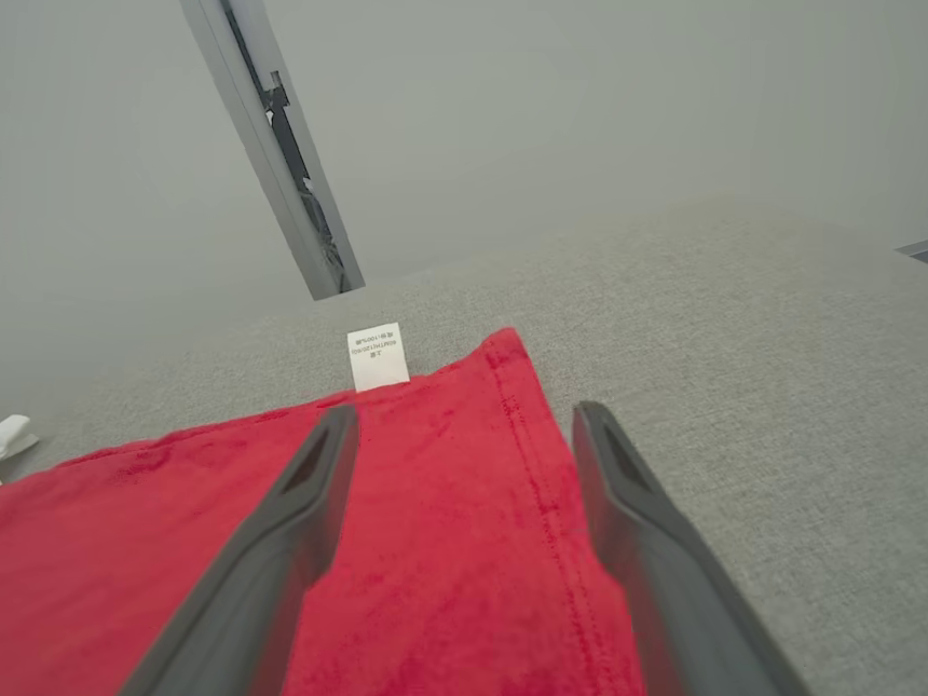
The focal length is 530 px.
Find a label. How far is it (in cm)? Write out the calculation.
Pixel: (377, 356)
Edges: (370, 328), (383, 385)
Span in the image = √((383 − 370)² + (385 − 328)²) = 58 px
Actual span ≈ 2.8 cm
Depth = focal length × actual span ÷ span in the image = 530 × 2.8 ÷ 58 = 25.6 cm
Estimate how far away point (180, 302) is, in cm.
65.8
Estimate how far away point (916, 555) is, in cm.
14.7
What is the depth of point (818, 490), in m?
0.169
